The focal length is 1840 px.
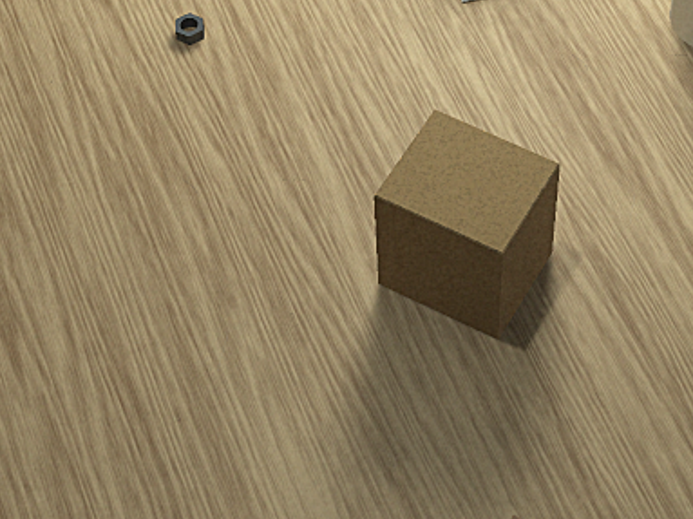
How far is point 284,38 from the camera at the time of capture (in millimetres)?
1099

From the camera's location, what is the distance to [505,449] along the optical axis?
3.097 ft

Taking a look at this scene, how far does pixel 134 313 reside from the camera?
0.999m

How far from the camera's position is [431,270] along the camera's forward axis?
95.9 cm

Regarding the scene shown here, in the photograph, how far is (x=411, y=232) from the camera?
940mm

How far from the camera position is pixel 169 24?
1.109 metres

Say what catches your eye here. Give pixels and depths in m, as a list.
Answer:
- box (465, 223): 0.920 m

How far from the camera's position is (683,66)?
1076mm

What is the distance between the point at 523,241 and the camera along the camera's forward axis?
93.8 centimetres

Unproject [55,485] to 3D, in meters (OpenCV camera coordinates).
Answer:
(-0.146, 0.113, 0.945)

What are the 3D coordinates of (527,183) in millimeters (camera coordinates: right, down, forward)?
(92, -39, 931)
